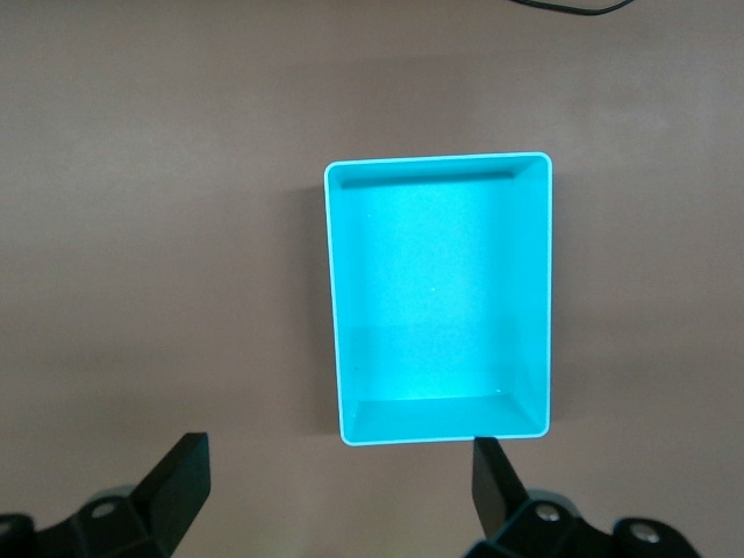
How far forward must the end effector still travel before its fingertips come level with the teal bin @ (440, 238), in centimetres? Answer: 41.9 centimetres
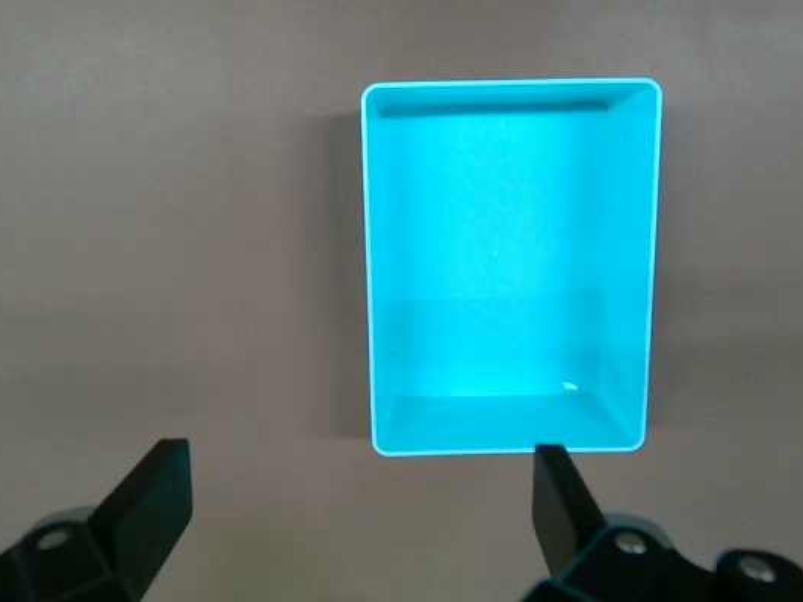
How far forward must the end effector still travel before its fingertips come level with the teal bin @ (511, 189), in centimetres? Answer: 41.2 centimetres
